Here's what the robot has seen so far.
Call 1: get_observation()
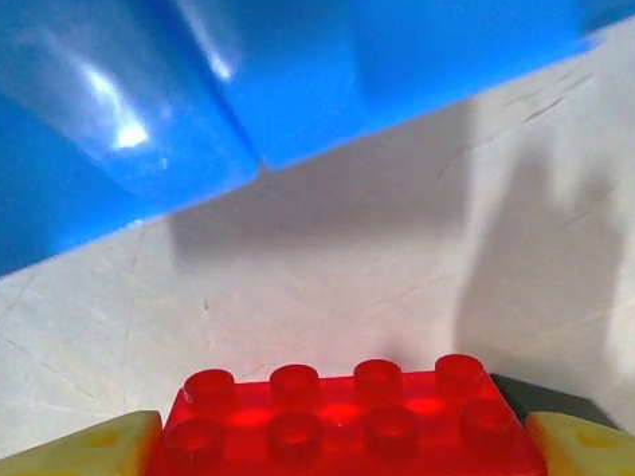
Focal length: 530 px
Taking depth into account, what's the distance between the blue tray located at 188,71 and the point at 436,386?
Close to 2.9 inches.
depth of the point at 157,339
Its depth is about 4.8 inches.
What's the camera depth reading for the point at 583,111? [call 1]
It's 4.5 inches away.
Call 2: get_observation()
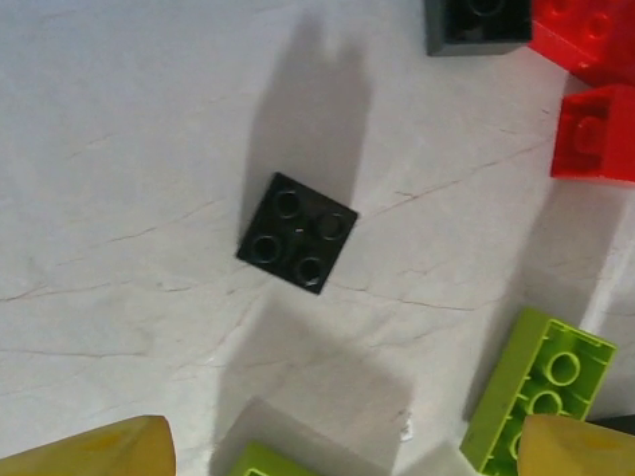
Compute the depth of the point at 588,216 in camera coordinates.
8.2 inches, roughly.
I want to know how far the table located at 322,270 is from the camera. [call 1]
I'd say 4.8 inches.
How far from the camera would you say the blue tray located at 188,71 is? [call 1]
Somewhere near 1.9 inches.
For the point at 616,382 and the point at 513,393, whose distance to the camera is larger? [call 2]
The point at 616,382, it's more distant.
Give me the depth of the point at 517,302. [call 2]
It's about 8.2 inches away.
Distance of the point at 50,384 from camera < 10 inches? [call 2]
Yep.
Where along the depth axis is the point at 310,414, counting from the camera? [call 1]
The point at 310,414 sits about 3.3 inches away.
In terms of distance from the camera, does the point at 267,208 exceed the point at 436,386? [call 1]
Yep.
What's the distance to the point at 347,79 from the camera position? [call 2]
7.5 inches, roughly.
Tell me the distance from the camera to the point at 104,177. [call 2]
7.2 inches.
